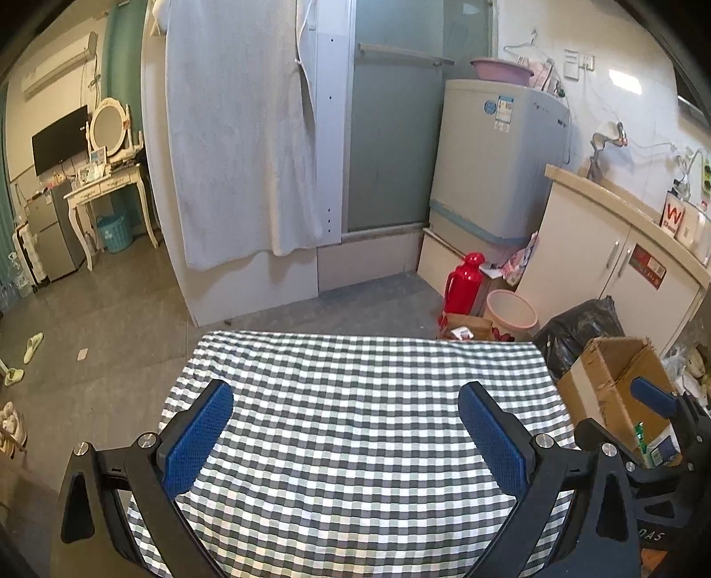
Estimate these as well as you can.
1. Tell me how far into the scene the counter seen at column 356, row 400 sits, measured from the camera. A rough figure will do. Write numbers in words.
Thirty-four centimetres.
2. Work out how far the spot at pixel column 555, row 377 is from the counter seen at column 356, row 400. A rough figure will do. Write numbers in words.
Seventy-eight centimetres.
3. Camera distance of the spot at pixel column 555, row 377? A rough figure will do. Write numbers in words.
Sixty-nine centimetres.
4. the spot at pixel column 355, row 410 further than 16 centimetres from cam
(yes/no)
Yes.
